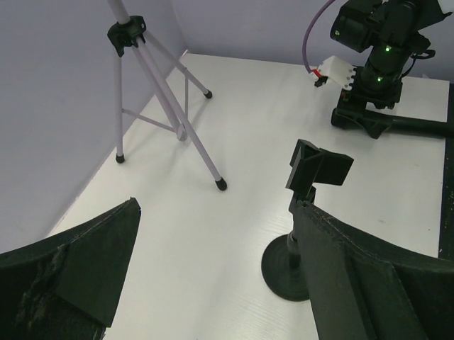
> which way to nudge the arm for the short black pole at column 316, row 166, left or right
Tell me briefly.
The short black pole at column 316, row 166? right.
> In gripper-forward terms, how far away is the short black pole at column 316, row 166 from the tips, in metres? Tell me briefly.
0.052 m forward.
